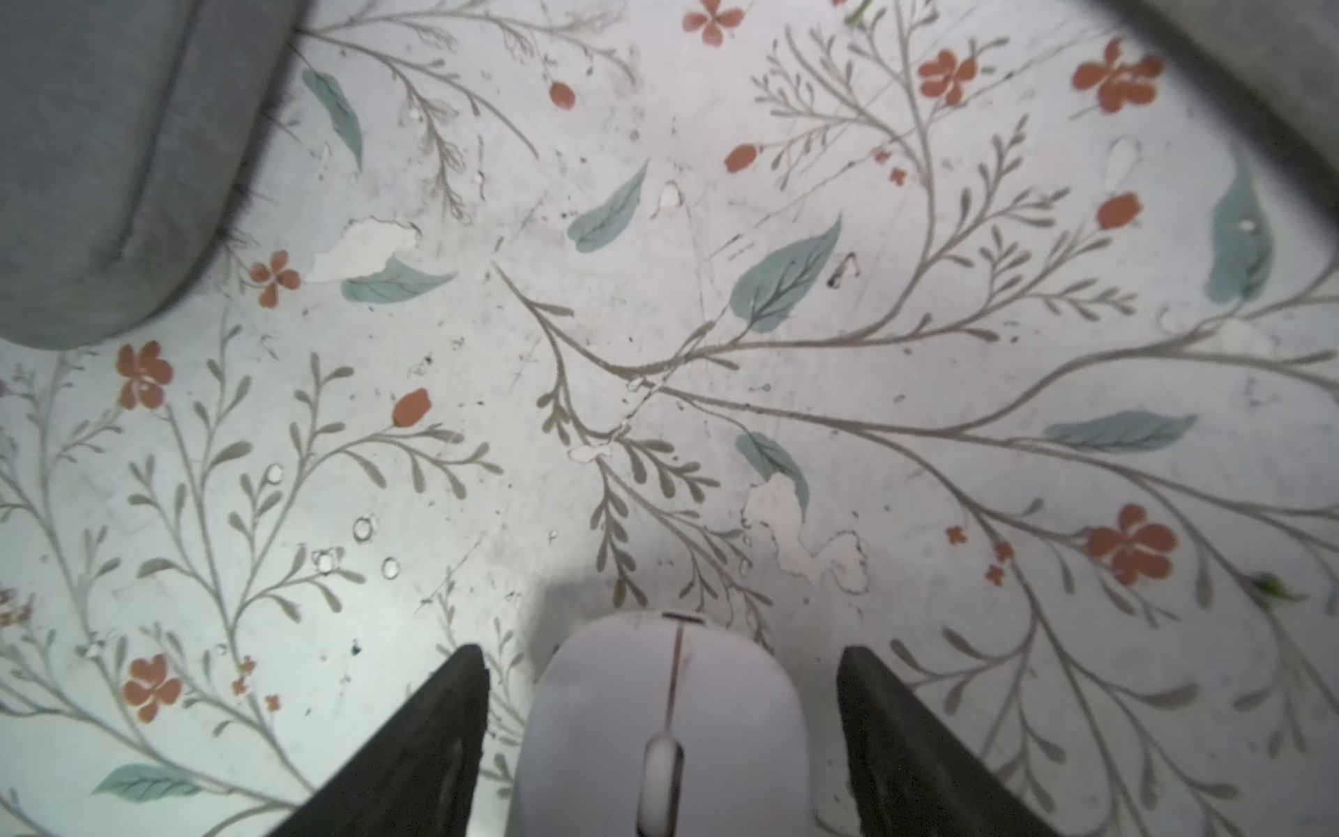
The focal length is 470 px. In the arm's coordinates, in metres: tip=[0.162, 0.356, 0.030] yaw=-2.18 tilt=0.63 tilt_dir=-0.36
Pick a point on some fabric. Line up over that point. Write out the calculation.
Fabric: pixel (132, 82)
Where the gripper would land: (666, 679)
Error right in the picture ≈ -0.124 m
Error up in the picture ≈ 0.121 m
Picture right, in the arm's axes = (cos(yaw), sin(yaw)) = (cos(-2.18), sin(-2.18)) = (-0.572, -0.820)
Picture up, in the arm's axes = (-sin(yaw), cos(yaw)) = (0.820, -0.572)
Move = error right × picture right + error up × picture up = -0.124 × (-0.572, -0.820) + 0.121 × (0.820, -0.572) = (0.170, 0.032) m
New position = tip + move = (0.162, 0.356) + (0.170, 0.032) = (0.332, 0.388) m
Length of the move = √(0.170² + 0.032²) = 0.173 m
Lined up already (within 0.02 m)? 0.173 ≥ 0.02, so no
